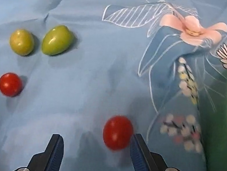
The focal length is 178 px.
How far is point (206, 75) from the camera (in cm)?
18.1
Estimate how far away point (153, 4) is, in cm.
22.2
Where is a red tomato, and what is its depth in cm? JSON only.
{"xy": [117, 132], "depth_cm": 14.2}
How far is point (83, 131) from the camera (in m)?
0.165
